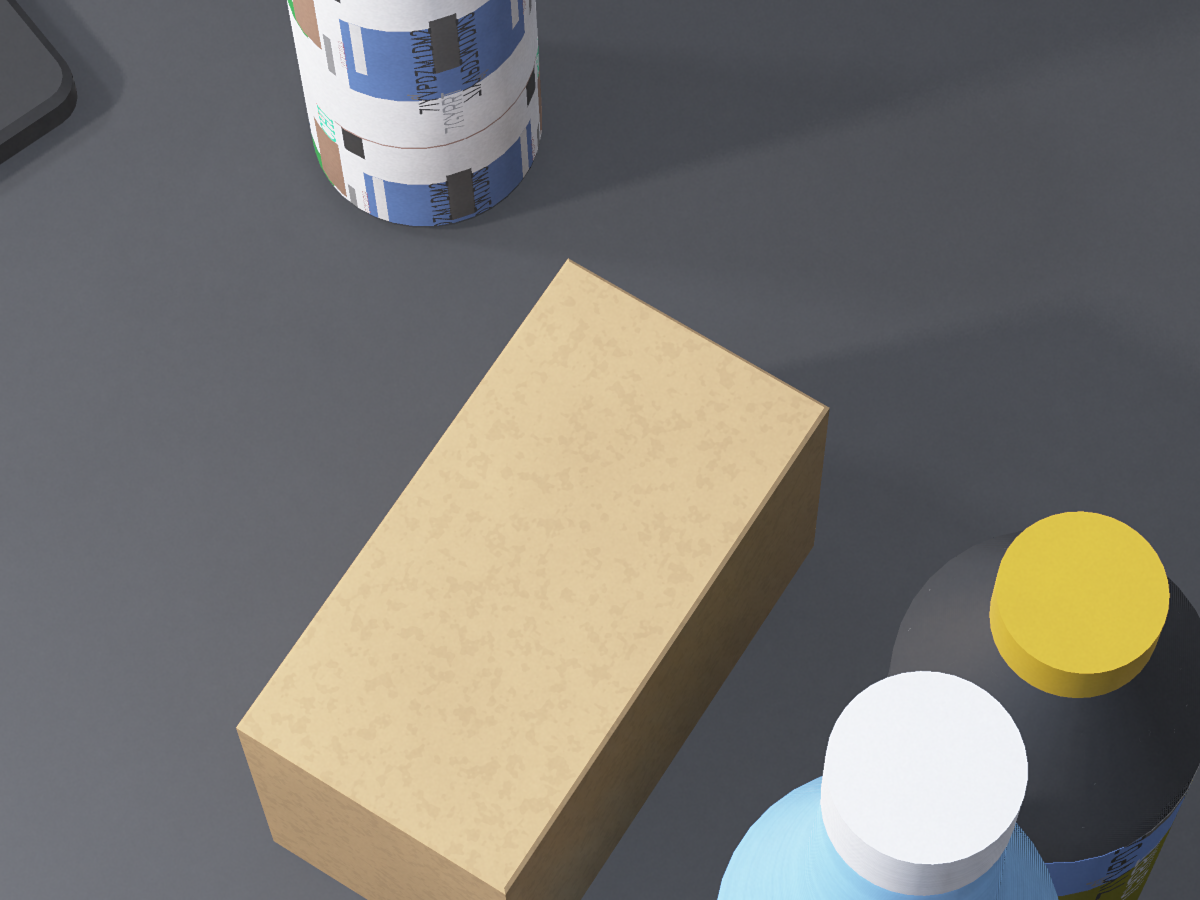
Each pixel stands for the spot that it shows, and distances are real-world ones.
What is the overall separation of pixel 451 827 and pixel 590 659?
0.141 ft

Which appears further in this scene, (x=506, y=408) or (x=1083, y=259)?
(x=1083, y=259)

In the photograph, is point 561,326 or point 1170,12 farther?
point 1170,12

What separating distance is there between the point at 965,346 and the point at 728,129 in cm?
7.6

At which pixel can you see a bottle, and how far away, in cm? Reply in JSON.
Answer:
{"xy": [1076, 686], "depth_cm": 63.1}

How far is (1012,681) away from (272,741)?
0.490 feet

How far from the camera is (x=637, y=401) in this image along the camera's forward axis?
2.395 feet

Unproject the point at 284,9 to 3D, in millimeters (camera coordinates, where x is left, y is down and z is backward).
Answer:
(74, -104, -855)

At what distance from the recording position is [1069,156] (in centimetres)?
83.8

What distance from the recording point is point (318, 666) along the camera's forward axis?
2.327ft

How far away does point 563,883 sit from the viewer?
74.2cm

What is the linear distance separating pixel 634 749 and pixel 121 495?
14.4 centimetres

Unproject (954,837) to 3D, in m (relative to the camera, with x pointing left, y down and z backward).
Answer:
(-0.052, 0.057, -0.536)

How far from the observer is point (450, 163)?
0.801 metres

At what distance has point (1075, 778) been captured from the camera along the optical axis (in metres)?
0.654

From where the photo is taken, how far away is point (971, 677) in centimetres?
65.3

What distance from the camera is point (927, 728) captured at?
0.543 metres
